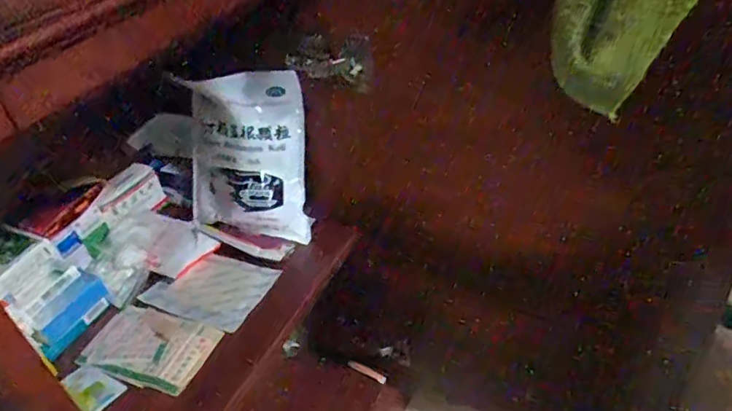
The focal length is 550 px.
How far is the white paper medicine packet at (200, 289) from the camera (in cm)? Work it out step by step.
Opposite edges: (137, 298), (281, 272)
Real size ≈ 17.2 cm
Size in pixels = sqrt((281 - 137)^2 + (298 - 272)^2) = 146 px
Depth = focal length * real size / size in pixels = 550 * 17.2 / 146 = 64.8 cm
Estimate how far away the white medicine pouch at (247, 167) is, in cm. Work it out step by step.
Opposite edges: (251, 71), (251, 234)
Real size ≈ 20.4 cm
Size in pixels = 234 - 71 = 163 px
Depth = focal length * real size / size in pixels = 550 * 20.4 / 163 = 68.8 cm
